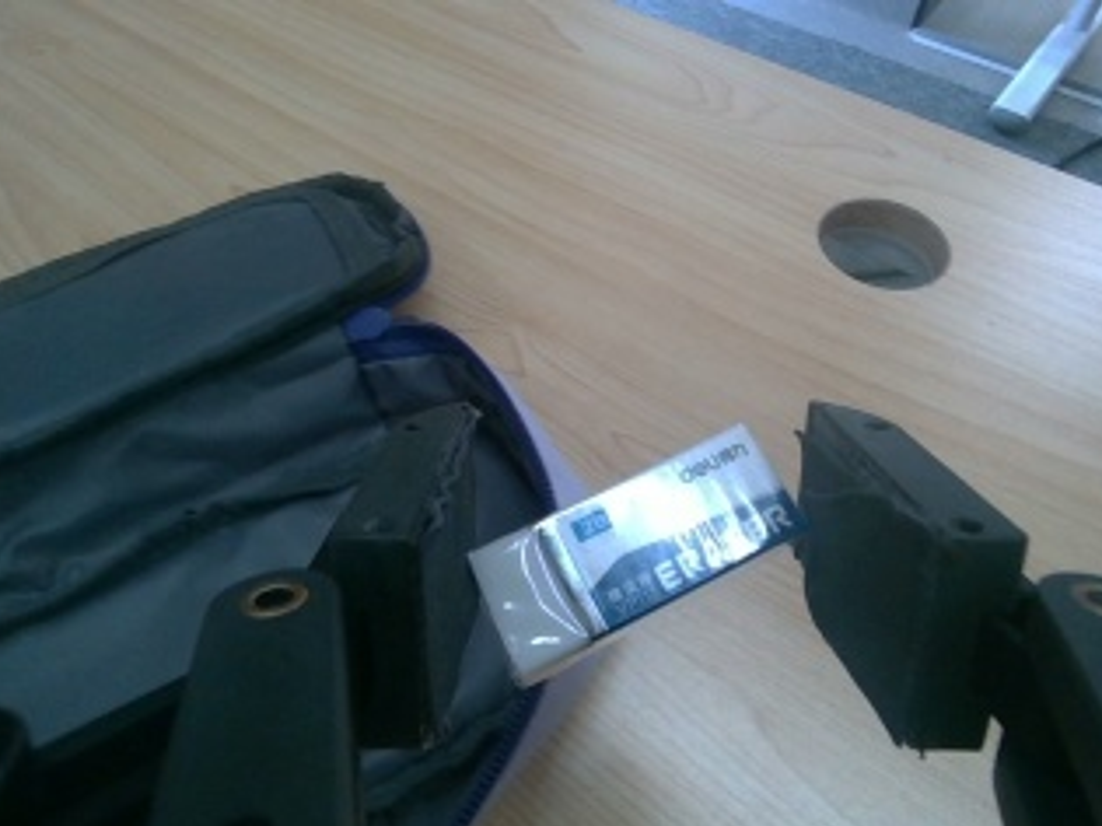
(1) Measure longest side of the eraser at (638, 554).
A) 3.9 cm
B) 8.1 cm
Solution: A)
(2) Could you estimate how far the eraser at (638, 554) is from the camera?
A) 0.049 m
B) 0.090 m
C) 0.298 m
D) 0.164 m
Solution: B)
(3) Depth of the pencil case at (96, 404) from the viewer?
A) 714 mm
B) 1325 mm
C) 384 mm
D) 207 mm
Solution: D)
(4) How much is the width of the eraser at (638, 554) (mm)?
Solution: 15 mm.
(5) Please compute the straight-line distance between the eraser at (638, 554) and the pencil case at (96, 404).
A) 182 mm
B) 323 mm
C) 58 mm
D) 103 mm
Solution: A)
